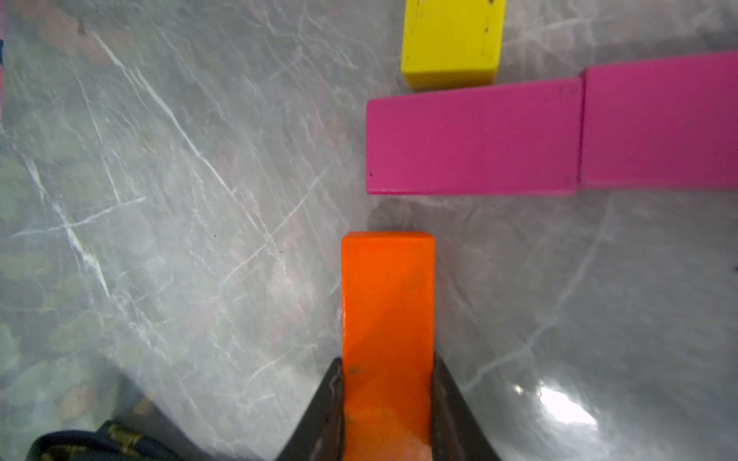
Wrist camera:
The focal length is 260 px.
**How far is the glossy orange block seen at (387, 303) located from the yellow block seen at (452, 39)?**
The segment joining the glossy orange block seen at (387, 303) and the yellow block seen at (452, 39) has a length of 0.072 m.

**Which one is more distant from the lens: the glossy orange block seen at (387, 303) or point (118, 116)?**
Of the glossy orange block seen at (387, 303) and point (118, 116), the more remote from the camera is point (118, 116).

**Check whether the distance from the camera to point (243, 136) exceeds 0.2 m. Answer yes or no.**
No

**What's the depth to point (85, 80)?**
The image puts point (85, 80) at a depth of 0.128 m.

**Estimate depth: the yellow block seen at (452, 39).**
The distance between the camera and the yellow block seen at (452, 39) comes out to 0.070 m.

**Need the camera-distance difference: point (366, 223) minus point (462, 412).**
The extra depth of point (366, 223) over point (462, 412) is 0.029 m.

